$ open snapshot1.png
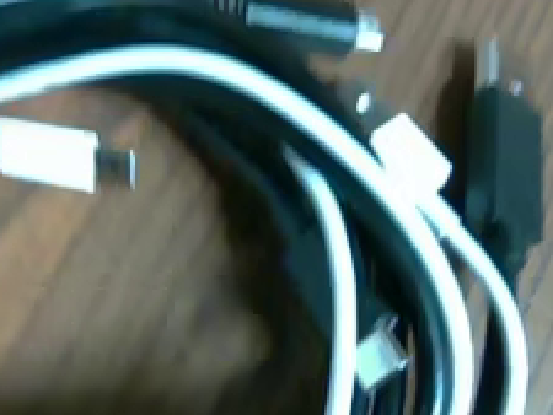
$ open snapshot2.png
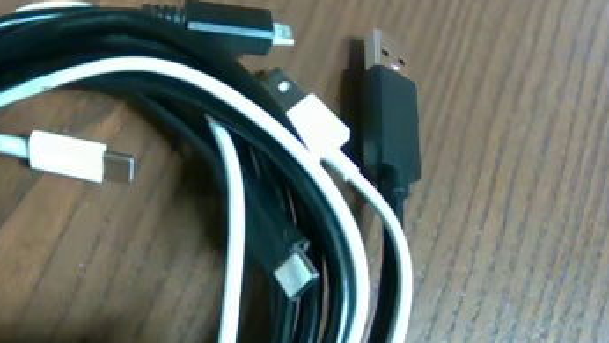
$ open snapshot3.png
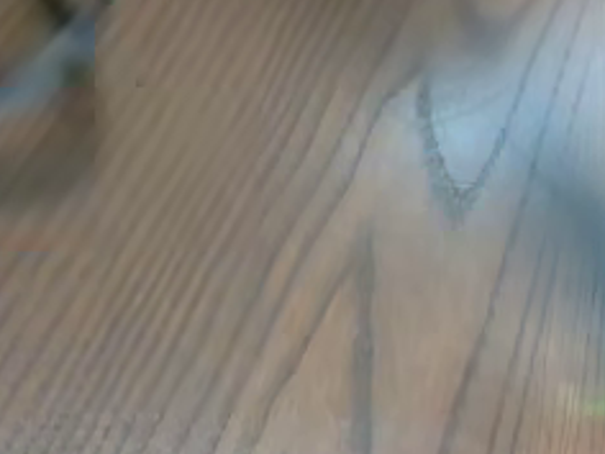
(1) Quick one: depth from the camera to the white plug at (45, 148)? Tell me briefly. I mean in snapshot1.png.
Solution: Maybe 13.5 centimeters.
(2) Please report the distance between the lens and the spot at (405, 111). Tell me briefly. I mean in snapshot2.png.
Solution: I'd estimate 14.7 centimeters.
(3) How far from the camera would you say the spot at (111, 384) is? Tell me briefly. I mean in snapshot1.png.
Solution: 13.0 centimeters from the camera.
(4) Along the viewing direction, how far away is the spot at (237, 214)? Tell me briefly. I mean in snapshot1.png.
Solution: I'd estimate 14.4 centimeters.
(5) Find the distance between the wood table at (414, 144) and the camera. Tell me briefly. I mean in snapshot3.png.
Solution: It's about 31.7 centimeters away.
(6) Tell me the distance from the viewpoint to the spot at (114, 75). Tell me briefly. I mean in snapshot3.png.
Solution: It's 23.3 centimeters away.
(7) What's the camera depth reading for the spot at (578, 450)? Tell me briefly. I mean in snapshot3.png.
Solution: It's roughly 32.9 centimeters from the lens.
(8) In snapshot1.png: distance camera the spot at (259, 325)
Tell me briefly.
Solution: Somewhere near 13.9 centimeters.
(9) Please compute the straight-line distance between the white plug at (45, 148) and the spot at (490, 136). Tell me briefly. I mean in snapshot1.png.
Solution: Close to 7.9 centimeters.
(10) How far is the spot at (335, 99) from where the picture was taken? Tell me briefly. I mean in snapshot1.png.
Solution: It's about 12.7 centimeters away.
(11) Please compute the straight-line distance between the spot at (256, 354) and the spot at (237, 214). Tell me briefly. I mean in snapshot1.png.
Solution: It comes to 2.5 centimeters.
